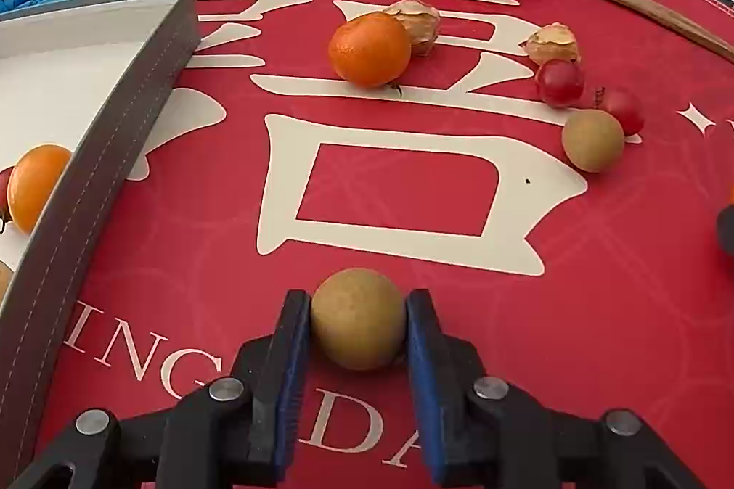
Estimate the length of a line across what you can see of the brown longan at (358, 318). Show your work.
Physical size ≈ 2.7 cm
Endpoints: (358, 268), (358, 371)
Size in the image = 371 - 268 = 103 px
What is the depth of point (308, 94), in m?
0.197
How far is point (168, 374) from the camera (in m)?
0.116
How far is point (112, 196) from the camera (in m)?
0.156
